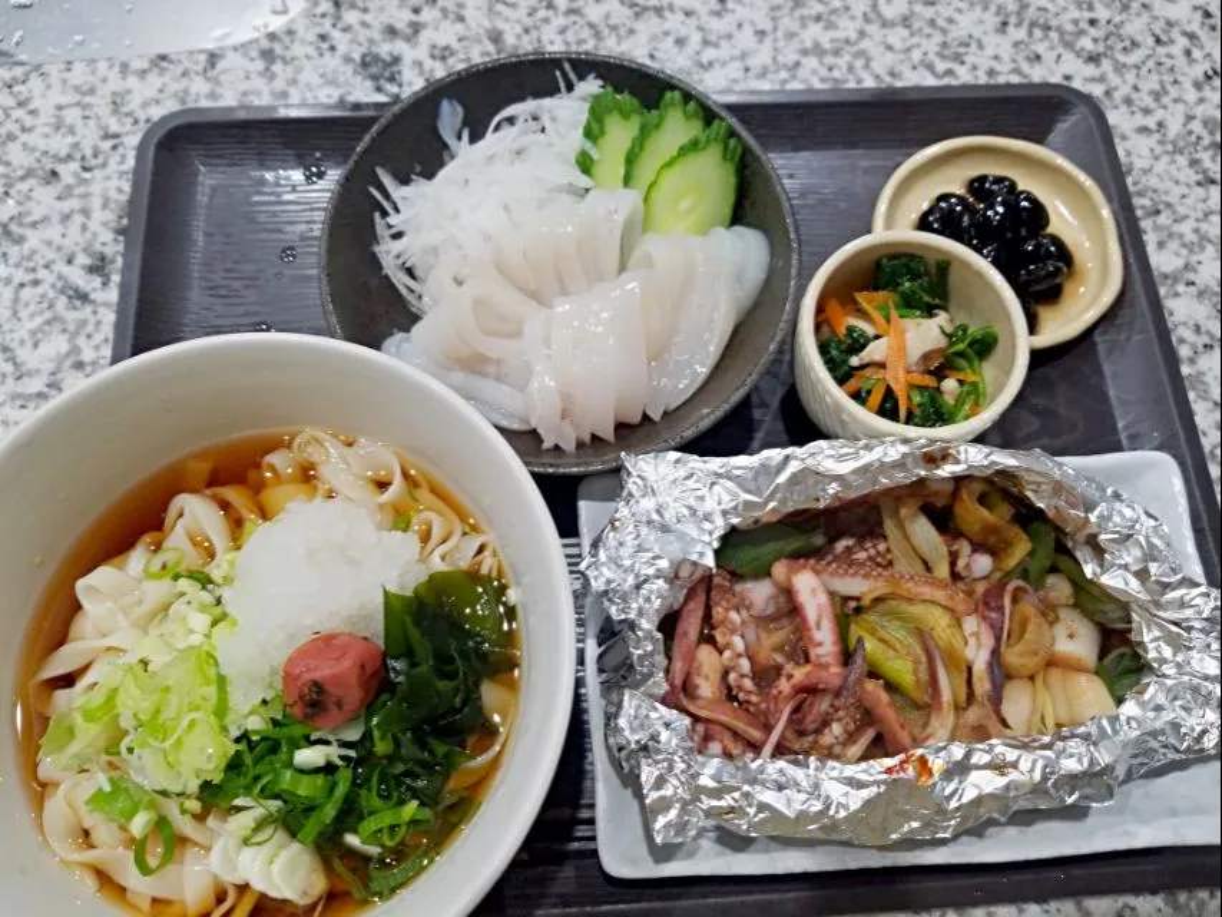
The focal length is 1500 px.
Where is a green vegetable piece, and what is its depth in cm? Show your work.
Position in the image: (696, 185)
Opposite edges: (662, 232), (732, 135)
Span in the image = √((732 - 662)² + (232 - 135)²) = 120 px
Real span ≈ 4.6 cm
Depth = focal length × real span / span in the image = 1500 × 4.6 / 120 = 57.5 cm
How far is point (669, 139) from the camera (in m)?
0.58
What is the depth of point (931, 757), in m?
0.49
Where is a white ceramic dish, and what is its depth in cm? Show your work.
Position in the image: (1007, 841)
Opposite edges: (595, 807), (1214, 761)
Span in the image = √((1214 - 595)² + (807 - 761)²) = 621 px
Real span ≈ 21.1 cm
Depth = focal length × real span / span in the image = 1500 × 21.1 / 621 = 51.0 cm
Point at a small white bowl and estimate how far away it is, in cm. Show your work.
Position in the image: (1049, 188)
Opposite edges: (917, 154), (1123, 282)
Span in the image = √((1123 - 917)² + (282 - 154)²) = 243 px
Real span ≈ 9.8 cm
Depth = focal length × real span / span in the image = 1500 × 9.8 / 243 = 60.5 cm
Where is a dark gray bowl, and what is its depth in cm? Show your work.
Position in the image: (482, 101)
Opposite edges: (348, 165), (791, 328)
Span in the image = √((791 - 348)² + (328 - 165)²) = 472 px
Real span ≈ 17.8 cm
Depth = focal length × real span / span in the image = 1500 × 17.8 / 472 = 56.6 cm
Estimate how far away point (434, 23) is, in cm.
65.2
